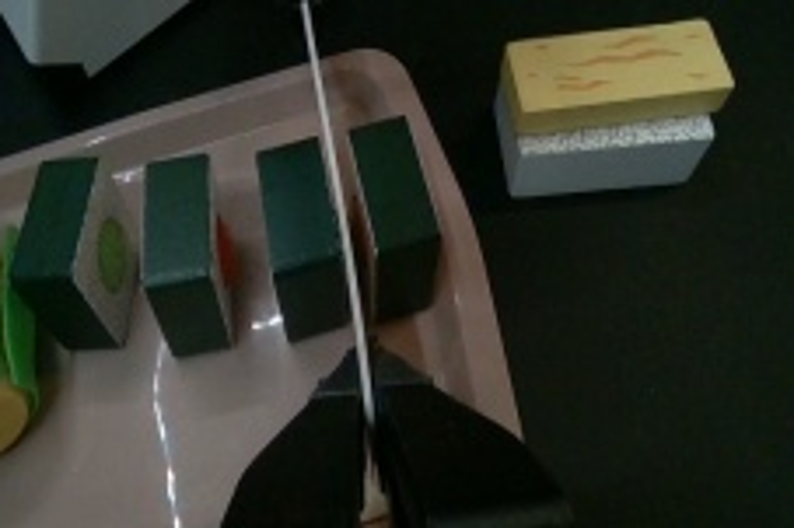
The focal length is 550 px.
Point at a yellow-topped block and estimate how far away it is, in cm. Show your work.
Pixel: (571, 82)
Endpoints: (506, 90), (724, 64)
Span in pixels = sqrt((724 - 506)^2 + (90 - 64)^2) = 220 px
Actual span ≈ 7.6 cm
Depth = focal length * actual span / span in pixels = 550 * 7.6 / 220 = 19.0 cm
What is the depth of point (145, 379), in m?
0.192
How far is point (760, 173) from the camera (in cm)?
21.3
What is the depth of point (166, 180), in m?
0.175
